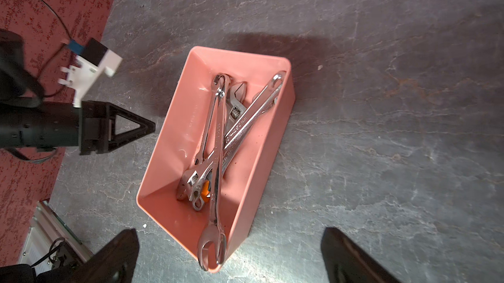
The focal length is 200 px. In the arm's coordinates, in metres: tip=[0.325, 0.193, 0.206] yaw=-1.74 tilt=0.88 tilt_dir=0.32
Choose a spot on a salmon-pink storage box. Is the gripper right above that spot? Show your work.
Salmon-pink storage box: at (250, 68)
Going straight down, the gripper lands at: (303, 209)
Gap right in the image ~ -0.041 m
Gap up in the image ~ 0.175 m
Image right, in the arm's axes = (cos(yaw), sin(yaw)) = (cos(-1.74), sin(-1.74)) = (-0.168, -0.986)
Image up, in the arm's axes = (-sin(yaw), cos(yaw)) = (0.986, -0.168)
Move = gap right * image right + gap up * image up = -0.041 * (-0.168, -0.986) + 0.175 * (0.986, -0.168) = (0.179, 0.011) m
New position = tip + move = (0.325, 0.193) + (0.179, 0.011) = (0.504, 0.204) m
Length of the move = sqrt(0.179**2 + 0.011**2) = 0.179 m
Lined up (within 0.02 m)? 0.179 >= 0.02, so no
